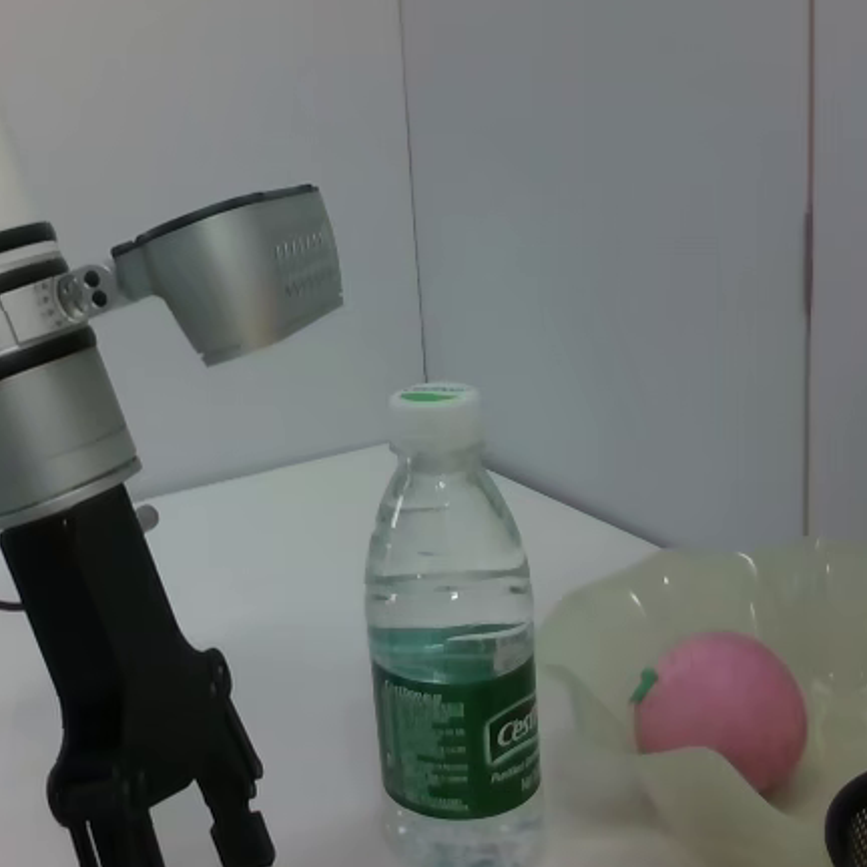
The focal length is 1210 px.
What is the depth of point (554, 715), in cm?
54.9
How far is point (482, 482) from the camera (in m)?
0.42
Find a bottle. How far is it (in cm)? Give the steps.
Location: (448, 579)
Endpoints: (369, 636), (533, 627)
Apparent span = √((533 − 369)² + (636 − 627)²) = 164 px
True span ≈ 5.8 cm
Distance from the camera = focal length × true span / apparent span = 1210 × 5.8 / 164 = 42.8 cm
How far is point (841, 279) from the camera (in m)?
0.56
